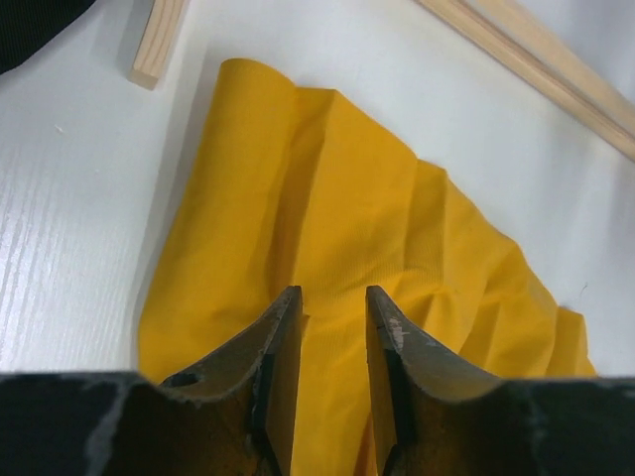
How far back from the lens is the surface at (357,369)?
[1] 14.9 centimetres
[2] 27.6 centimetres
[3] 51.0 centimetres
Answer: [2]
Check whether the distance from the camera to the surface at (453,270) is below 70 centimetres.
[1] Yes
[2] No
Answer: [1]
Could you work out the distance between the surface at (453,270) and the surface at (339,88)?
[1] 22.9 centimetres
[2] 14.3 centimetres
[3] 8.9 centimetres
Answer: [2]
